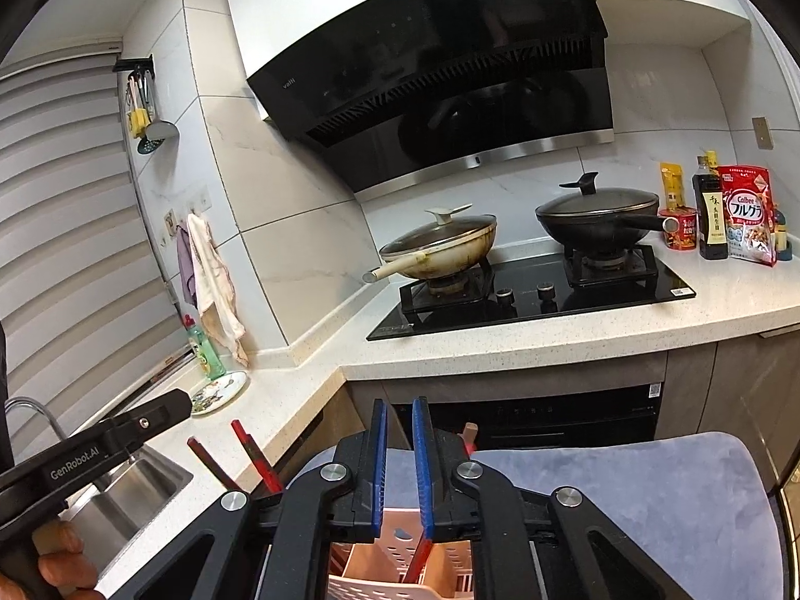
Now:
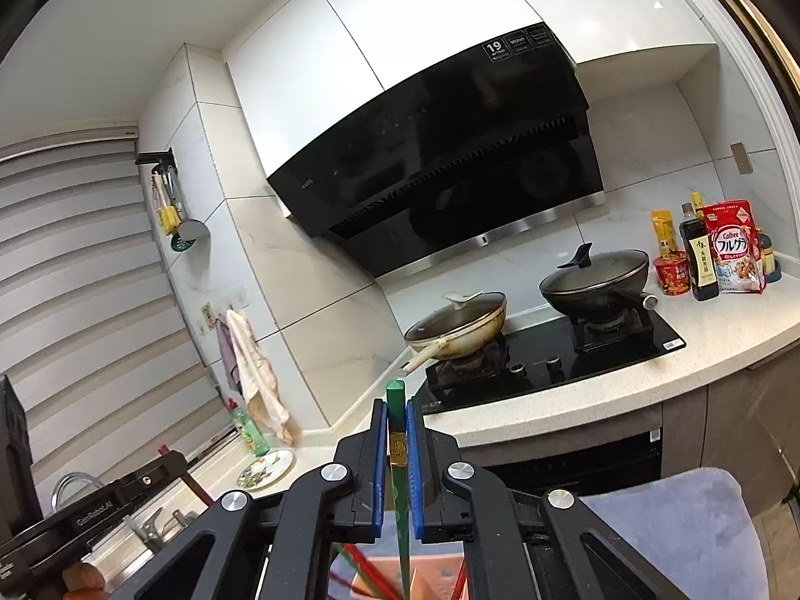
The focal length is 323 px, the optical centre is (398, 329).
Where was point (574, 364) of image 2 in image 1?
[568, 298]
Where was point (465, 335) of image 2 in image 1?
[447, 250]
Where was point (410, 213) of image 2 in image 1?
[399, 126]
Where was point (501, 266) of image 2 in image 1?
[493, 192]
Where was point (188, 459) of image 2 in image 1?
[140, 382]
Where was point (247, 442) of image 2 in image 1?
[202, 364]
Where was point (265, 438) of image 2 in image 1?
[221, 360]
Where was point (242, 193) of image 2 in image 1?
[218, 92]
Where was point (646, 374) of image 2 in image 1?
[653, 316]
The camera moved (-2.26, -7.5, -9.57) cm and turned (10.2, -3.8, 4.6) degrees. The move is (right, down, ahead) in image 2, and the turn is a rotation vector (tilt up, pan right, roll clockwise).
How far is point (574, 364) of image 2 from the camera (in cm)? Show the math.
In image 1: (568, 298)
Lens distortion: too large to triangulate
Depth by eye ≈ 69.3 cm
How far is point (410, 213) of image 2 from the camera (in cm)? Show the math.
In image 1: (399, 126)
Lens distortion: too large to triangulate
Depth by eye ≈ 98.0 cm
